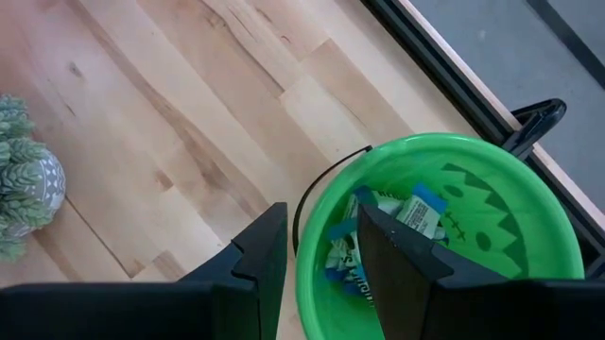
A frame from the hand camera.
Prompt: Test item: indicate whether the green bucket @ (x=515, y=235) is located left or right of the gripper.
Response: right

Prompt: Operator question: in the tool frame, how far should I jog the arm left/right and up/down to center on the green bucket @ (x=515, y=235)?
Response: right: 13.7 centimetres; down: 6.1 centimetres

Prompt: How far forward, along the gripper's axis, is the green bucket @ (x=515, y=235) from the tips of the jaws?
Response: 8.5 centimetres

